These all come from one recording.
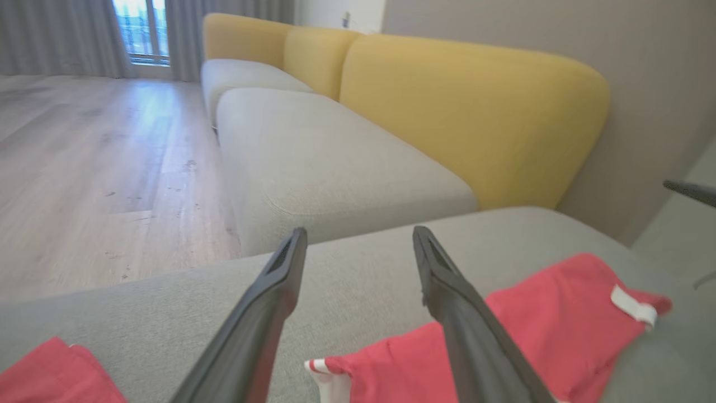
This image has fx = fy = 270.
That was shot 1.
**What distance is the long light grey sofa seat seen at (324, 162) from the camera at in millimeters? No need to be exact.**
~627mm.

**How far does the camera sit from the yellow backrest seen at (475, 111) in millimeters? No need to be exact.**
~752mm.

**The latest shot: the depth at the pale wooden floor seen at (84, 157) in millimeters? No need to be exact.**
~1182mm.

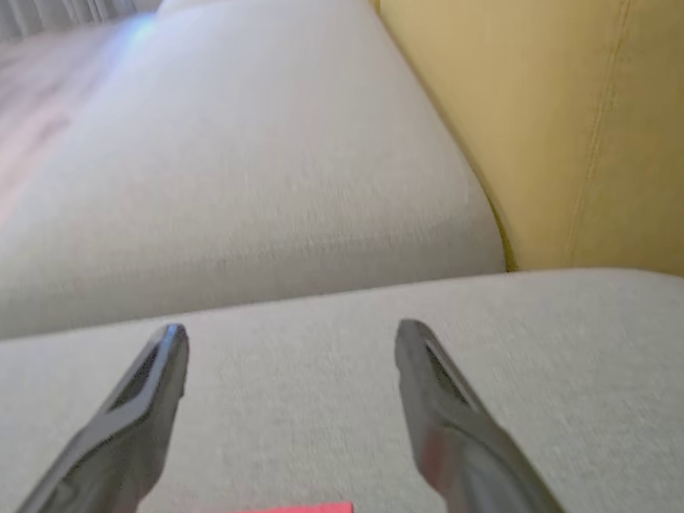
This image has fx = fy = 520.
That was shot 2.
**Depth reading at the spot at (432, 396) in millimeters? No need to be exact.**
~88mm.

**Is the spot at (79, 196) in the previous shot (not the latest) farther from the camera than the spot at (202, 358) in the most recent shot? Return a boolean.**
True

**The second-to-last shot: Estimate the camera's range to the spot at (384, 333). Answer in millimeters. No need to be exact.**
~252mm.

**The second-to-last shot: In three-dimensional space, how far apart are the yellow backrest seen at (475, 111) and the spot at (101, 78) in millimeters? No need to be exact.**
~3312mm.

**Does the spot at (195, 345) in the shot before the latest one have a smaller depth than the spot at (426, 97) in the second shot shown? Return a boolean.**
True

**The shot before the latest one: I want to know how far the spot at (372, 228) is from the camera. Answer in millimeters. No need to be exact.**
~550mm.

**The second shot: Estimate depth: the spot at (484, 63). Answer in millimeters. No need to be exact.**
~565mm.

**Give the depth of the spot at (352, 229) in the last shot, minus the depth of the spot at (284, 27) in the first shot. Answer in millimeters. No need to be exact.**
-1749mm.

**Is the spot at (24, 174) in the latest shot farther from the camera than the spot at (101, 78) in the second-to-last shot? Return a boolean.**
False

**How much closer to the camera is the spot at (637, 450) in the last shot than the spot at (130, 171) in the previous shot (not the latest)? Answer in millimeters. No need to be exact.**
892mm.

